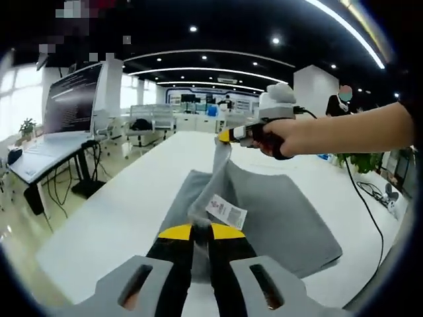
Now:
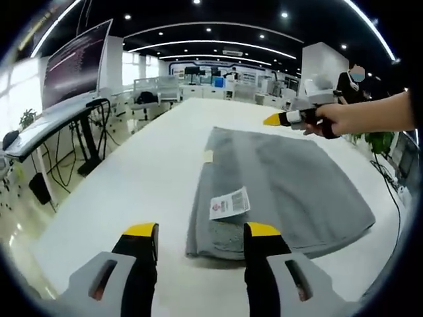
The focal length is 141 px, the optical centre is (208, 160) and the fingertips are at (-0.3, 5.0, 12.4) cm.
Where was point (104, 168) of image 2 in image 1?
[99, 198]
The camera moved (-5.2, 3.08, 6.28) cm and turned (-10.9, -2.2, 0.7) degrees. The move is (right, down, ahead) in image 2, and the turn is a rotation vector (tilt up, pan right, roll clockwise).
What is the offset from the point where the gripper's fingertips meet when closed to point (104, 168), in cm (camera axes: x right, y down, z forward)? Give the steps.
Match in image 1: (99, 198)
Lens distortion: too large to triangulate
Estimated depth ~ 21.4 cm
Right of the camera ~ -19.8 cm
Down from the camera ~ 1.3 cm
From the fingertips = (right, down, depth) - fingertips = (-19.8, 1.3, 21.4) - (-0.3, 5.0, 12.4) = (-19.5, -3.7, 9.0) cm
Between the fingers? no
